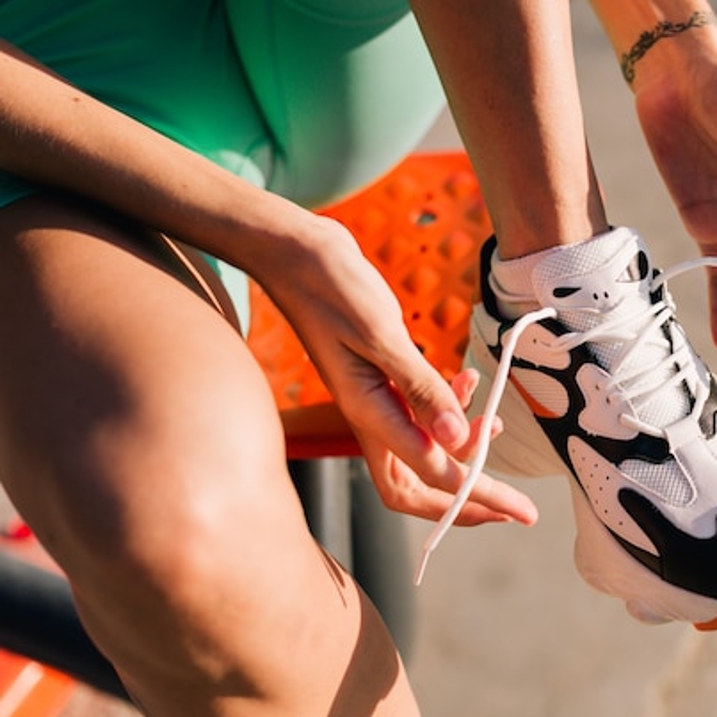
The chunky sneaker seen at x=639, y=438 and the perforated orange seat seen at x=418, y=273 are 198 mm apart.
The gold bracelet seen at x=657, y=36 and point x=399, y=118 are 163 mm apart.
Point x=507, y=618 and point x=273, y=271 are 529 mm apart.
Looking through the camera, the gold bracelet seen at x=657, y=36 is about 1188 mm away.
